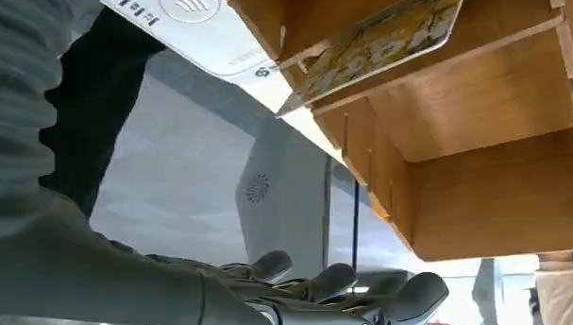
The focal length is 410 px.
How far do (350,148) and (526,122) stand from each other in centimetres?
9.4

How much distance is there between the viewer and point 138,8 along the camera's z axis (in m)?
0.225

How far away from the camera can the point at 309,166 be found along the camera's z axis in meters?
1.358

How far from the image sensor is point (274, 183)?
1.233 m

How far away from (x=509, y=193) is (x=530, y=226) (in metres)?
0.021

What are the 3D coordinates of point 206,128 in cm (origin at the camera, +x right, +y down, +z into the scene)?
(-38.0, -16.2, 202.7)

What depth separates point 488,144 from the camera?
0.219 m

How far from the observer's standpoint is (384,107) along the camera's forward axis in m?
0.224

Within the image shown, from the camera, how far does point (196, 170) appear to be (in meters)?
2.544

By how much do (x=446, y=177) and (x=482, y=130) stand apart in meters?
0.033

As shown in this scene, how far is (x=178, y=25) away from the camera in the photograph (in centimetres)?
23.2

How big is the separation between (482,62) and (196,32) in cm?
15.2

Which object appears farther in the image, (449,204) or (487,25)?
(449,204)

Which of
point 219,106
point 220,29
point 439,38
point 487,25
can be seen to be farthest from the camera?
point 219,106

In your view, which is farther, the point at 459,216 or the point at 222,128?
the point at 222,128

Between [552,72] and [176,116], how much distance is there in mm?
1880

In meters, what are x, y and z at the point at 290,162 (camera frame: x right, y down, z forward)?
(0.015, 0.000, 1.277)

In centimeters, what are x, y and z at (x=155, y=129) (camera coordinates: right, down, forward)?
(-63.5, -15.5, 208.1)

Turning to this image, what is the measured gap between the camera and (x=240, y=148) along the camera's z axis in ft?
7.296

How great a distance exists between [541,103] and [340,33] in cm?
11.5

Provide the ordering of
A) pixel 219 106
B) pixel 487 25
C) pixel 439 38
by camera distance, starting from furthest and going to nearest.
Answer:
pixel 219 106 > pixel 487 25 > pixel 439 38

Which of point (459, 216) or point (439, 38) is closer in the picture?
point (439, 38)

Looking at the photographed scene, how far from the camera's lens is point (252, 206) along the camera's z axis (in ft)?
4.104
